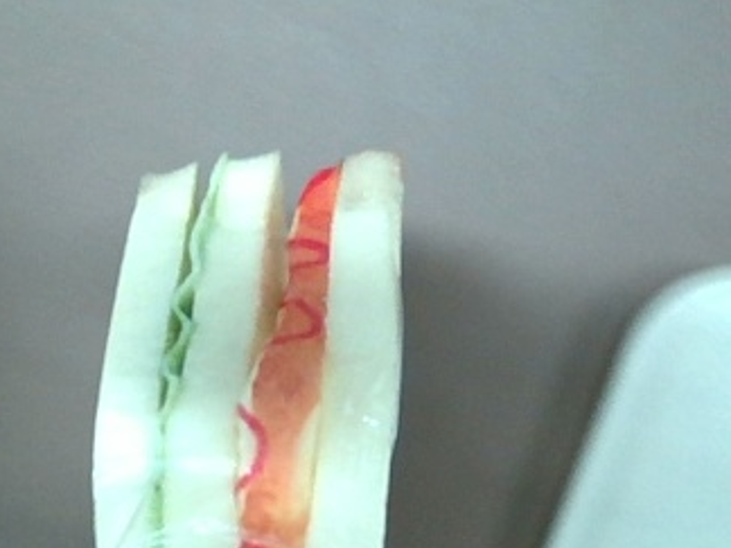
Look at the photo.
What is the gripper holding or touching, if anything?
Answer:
Nothing visible; no gripper is in view
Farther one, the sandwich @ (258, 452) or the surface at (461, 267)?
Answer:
the surface at (461, 267)
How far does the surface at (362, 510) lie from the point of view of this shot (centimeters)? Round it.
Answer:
12 centimeters
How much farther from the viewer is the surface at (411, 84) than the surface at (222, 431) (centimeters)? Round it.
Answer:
15 centimeters
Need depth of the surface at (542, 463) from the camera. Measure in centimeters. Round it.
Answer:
29 centimeters
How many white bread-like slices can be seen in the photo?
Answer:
There are three white bread-like slices.
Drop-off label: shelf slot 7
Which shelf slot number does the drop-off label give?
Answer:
Slot 7
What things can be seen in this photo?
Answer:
A layered toy-like sandwich and part of a pale, round-cornered object are on a grey surface.
